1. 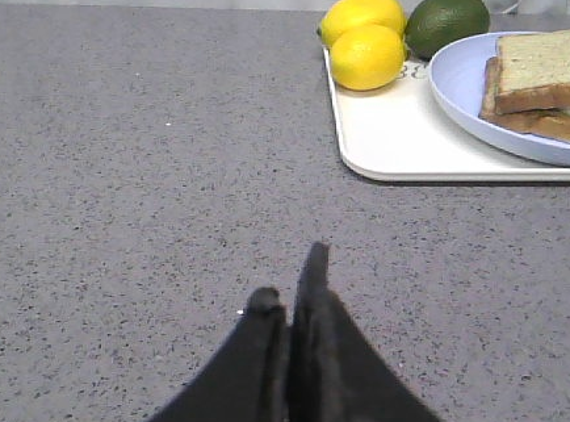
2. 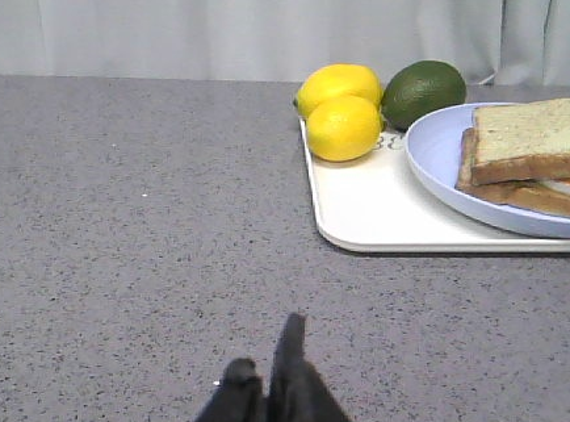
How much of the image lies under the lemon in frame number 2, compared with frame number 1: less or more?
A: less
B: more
A: less
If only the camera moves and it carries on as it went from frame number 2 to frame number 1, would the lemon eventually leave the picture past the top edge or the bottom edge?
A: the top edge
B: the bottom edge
A: the top edge
